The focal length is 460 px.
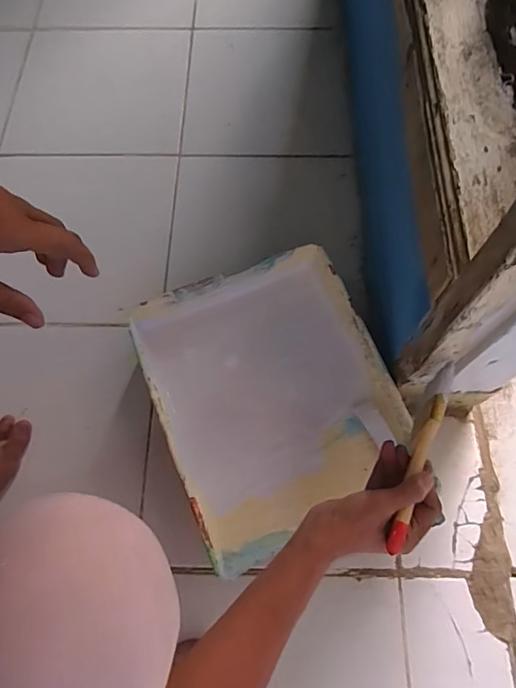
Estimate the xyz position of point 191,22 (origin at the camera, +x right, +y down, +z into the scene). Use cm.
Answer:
(-13.2, -63.9, 92.3)

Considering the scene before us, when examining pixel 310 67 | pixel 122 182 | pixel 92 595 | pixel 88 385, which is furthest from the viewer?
pixel 310 67

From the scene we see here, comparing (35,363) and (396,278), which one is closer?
(396,278)

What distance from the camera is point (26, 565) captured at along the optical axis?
209 mm

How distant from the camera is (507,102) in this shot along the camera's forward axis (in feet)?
1.476

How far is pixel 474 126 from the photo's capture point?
0.443m

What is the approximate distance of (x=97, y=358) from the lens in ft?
2.187

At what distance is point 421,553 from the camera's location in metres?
0.562

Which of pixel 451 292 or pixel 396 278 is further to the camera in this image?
pixel 396 278

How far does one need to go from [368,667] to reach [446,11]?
725 millimetres

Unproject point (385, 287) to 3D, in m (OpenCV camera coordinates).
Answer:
(0.173, -0.077, 0.629)

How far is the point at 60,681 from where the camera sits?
20.5 cm

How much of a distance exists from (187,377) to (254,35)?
2.348ft

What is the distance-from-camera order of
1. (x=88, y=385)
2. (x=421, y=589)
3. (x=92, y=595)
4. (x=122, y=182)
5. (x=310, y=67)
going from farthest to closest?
1. (x=310, y=67)
2. (x=122, y=182)
3. (x=88, y=385)
4. (x=421, y=589)
5. (x=92, y=595)

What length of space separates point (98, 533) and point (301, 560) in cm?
22.3

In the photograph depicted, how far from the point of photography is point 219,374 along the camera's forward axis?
2.066 ft

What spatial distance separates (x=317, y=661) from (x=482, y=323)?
0.413 meters

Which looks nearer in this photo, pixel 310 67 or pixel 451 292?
pixel 451 292

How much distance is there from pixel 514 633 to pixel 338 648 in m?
0.206

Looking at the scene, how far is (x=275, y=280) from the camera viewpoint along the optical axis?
646 mm

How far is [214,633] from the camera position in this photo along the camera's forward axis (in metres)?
0.382

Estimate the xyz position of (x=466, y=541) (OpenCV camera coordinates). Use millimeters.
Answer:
(254, 241, 565)

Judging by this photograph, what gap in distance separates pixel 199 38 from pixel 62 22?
27.9cm
